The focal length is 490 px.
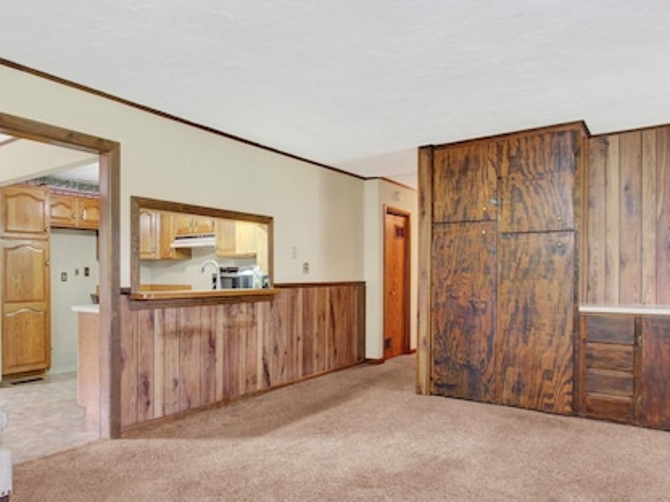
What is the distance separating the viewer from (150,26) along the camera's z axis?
2454mm

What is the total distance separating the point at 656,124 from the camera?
4635mm

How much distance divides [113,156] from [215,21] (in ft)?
4.59

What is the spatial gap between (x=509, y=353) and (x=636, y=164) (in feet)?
6.54

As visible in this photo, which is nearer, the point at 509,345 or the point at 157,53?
the point at 157,53

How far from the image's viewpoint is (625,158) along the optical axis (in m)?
4.79

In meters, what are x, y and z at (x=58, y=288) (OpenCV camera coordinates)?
(-3.67, 0.50, 6.07)

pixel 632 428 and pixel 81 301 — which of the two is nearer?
pixel 632 428

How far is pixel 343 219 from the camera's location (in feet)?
20.2

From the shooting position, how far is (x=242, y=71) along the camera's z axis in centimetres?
305

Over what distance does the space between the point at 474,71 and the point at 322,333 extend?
3310 mm

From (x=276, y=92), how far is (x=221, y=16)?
40.6 inches

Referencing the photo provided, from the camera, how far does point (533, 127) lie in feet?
14.9

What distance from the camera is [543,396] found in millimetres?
4377

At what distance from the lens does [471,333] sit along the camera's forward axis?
15.5 ft

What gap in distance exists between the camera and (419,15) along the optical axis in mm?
2525

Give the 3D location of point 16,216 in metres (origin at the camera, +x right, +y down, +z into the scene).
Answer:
(-3.48, -0.38, 4.97)

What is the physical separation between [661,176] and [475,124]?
65.8 inches

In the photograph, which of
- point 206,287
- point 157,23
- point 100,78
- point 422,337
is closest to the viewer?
point 157,23

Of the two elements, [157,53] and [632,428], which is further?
[632,428]

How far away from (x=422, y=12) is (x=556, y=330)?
9.79 feet

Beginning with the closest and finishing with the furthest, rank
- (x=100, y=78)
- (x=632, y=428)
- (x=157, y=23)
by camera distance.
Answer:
(x=157, y=23), (x=100, y=78), (x=632, y=428)

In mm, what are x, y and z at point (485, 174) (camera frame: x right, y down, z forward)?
(1345, -688, 4764)
